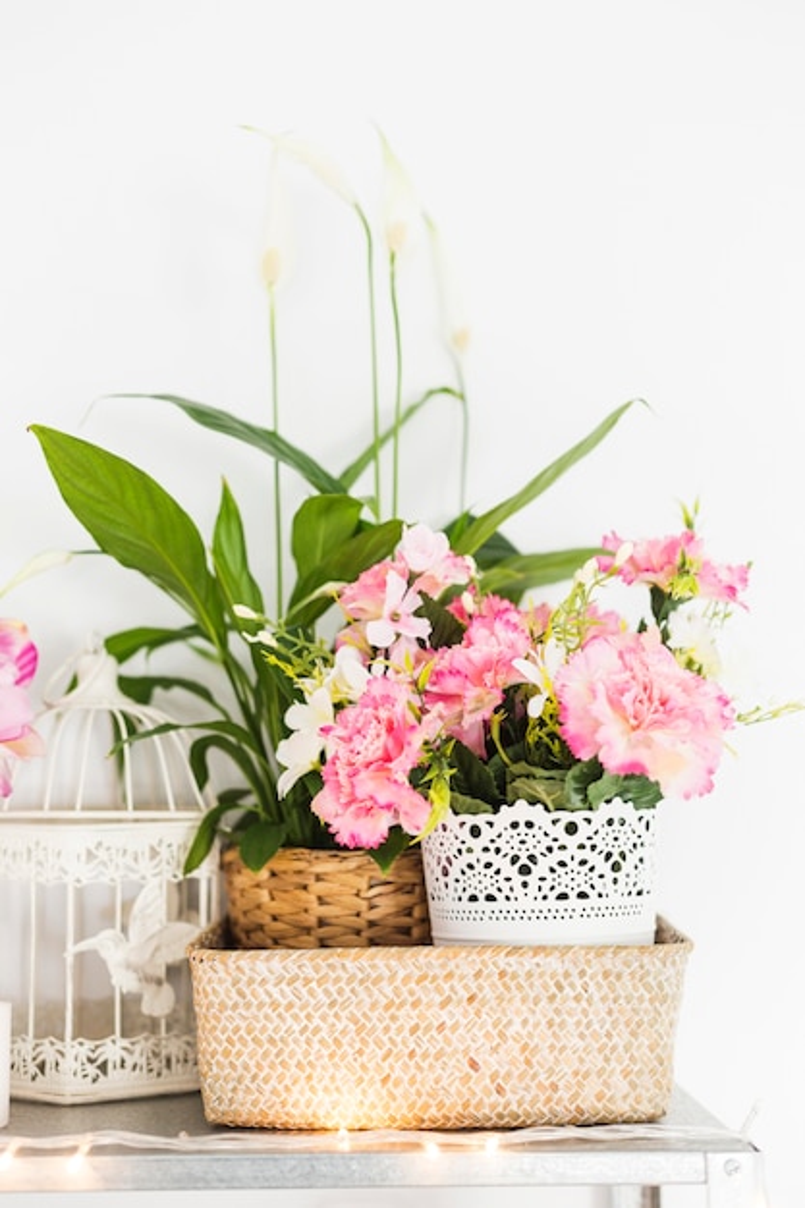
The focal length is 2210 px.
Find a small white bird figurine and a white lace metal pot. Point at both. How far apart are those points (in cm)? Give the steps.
Small white bird figurine: pixel (145, 948), depth ~ 146.0 cm
White lace metal pot: pixel (543, 877), depth ~ 134.9 cm
Offset in the image plane ~ 26.3 cm
Depth offset = 146.0 - 134.9 = 11.1 cm
Distance = sqrt(offset in the image plane**2 + depth offset**2) = sqrt(26.3**2 + 11.1**2) = 28.5 cm
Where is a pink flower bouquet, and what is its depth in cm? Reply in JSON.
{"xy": [512, 687], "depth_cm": 137.7}
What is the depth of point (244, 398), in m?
1.643
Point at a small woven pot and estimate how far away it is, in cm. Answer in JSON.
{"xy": [327, 900], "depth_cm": 141.5}
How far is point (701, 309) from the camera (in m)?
1.662
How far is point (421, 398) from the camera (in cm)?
164.6
